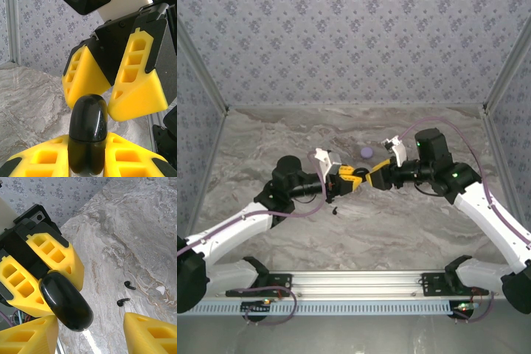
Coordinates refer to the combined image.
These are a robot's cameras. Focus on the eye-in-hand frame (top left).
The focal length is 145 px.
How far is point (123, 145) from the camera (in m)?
0.072
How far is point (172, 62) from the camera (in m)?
0.095
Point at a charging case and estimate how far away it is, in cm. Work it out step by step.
Pixel: (88, 128)
Edge pixels: (69, 134), (106, 137)
Span in the image = sqrt((106 - 69)**2 + (137 - 134)**2) = 37 px
Physical span ~ 1.8 cm
Depth = focal length * physical span / span in the image = 145 * 1.8 / 37 = 7.1 cm
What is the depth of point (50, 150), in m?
0.068
